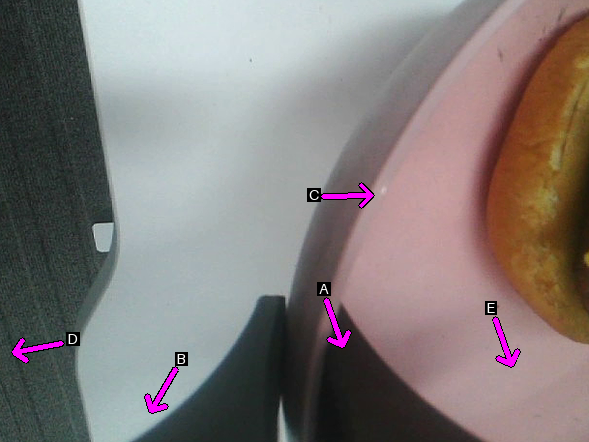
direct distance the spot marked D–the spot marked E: 105.2 centimeters.
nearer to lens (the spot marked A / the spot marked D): The spot marked A.
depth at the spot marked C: 8.0 centimeters.
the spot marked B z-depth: 23.2 centimeters.
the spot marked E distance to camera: 14.7 centimeters.
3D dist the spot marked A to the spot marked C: 3.0 centimeters.
